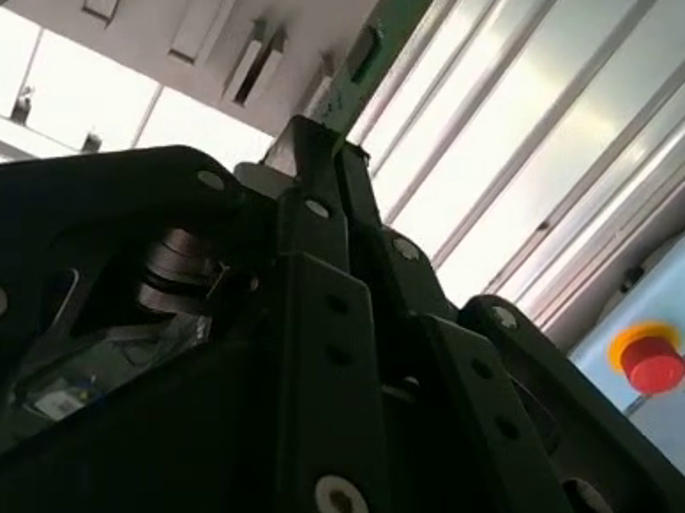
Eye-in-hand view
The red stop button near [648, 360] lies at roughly 375 millimeters from the camera.
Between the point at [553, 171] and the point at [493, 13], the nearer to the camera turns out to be the point at [493, 13].
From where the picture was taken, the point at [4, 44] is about 321 millimeters away.
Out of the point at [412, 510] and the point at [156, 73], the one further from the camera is the point at [156, 73].
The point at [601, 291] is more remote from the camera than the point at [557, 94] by 71 millimeters.
